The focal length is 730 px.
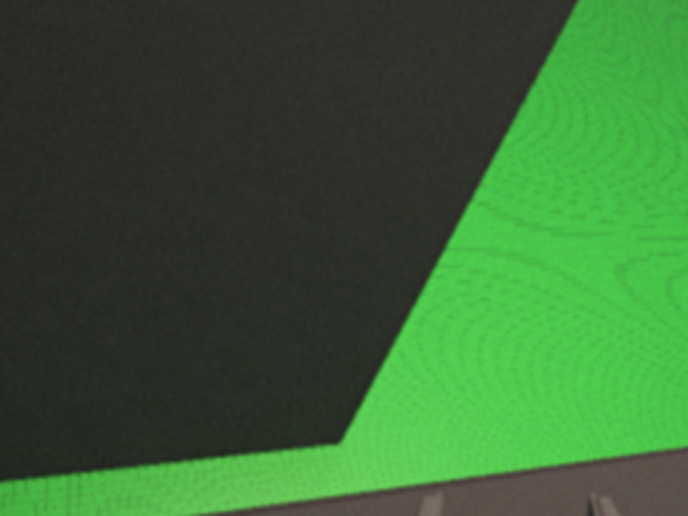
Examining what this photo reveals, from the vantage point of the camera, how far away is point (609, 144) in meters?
1.32

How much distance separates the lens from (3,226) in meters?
0.46

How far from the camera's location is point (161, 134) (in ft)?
1.37

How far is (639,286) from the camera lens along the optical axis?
113.6cm
